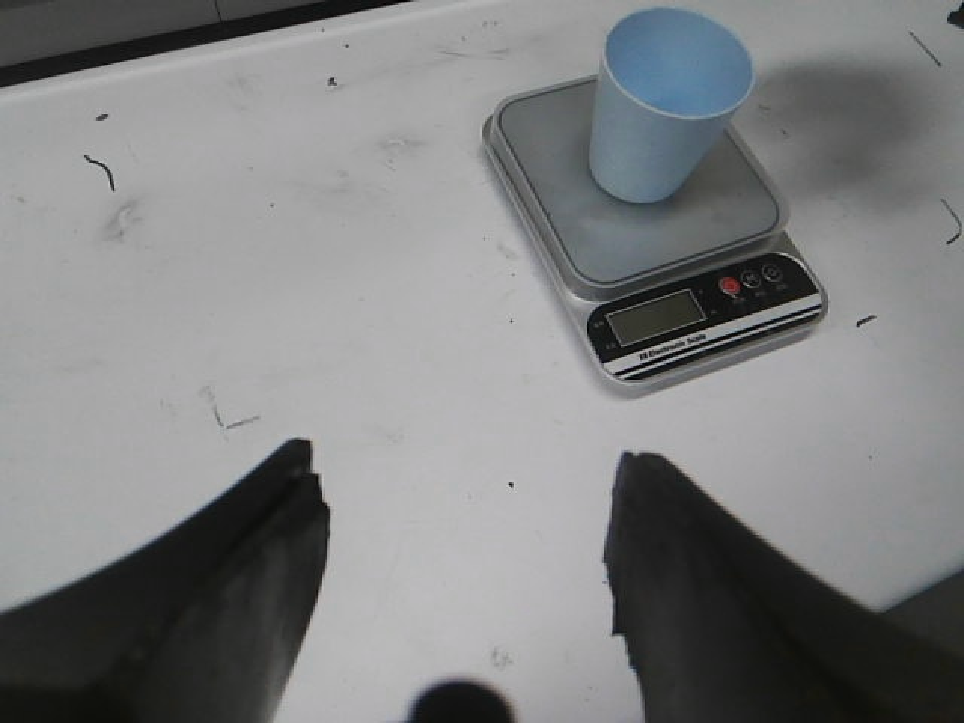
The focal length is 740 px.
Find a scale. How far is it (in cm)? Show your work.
Pixel: (687, 285)
Endpoints: (550, 271), (758, 165)
Apparent span = √((758 − 550)² + (271 − 165)²) = 233 px
True span ≈ 14.6 cm
Distance from the camera = focal length × true span / apparent span = 740 × 14.6 / 233 = 46.4 cm
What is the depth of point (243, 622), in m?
0.09
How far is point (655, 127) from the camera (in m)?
0.36
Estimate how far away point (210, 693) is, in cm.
7.8
